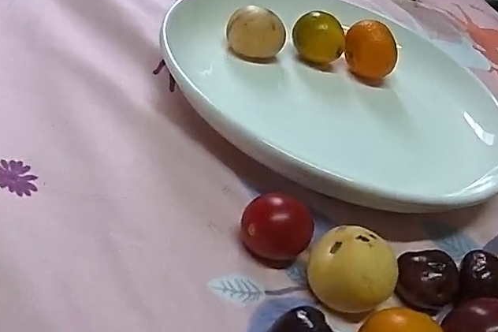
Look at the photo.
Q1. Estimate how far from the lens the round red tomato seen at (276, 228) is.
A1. The round red tomato seen at (276, 228) is at a depth of 206 millimeters.

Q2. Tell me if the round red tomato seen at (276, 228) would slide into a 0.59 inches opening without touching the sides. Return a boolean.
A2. False

